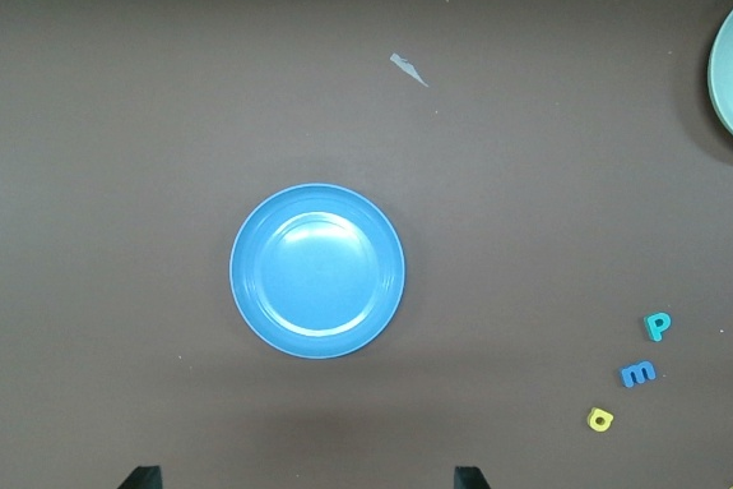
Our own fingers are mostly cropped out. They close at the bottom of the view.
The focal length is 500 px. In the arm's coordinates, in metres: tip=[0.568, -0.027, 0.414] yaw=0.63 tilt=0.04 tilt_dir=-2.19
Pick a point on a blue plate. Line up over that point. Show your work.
Blue plate: at (318, 271)
Where the gripper would land: (346, 307)
Gap right in the image ≈ -0.033 m
Gap up in the image ≈ 0.044 m
Image right, in the arm's axes = (cos(yaw), sin(yaw)) = (cos(0.63), sin(0.63)) = (0.808, 0.589)
Image up, in the arm's axes = (-sin(yaw), cos(yaw)) = (-0.589, 0.808)
Move = gap right · image right + gap up · image up = -0.033 · (0.808, 0.589) + 0.044 · (-0.589, 0.808) = (-0.053, 0.016) m
New position = tip + move = (0.568, -0.027) + (-0.053, 0.016) = (0.515, -0.011) m
Distance to move = √((-0.053)² + 0.016²) = 0.055 m
Lined up to begin with (within 0.02 m)? 0.055 ≥ 0.02, so no
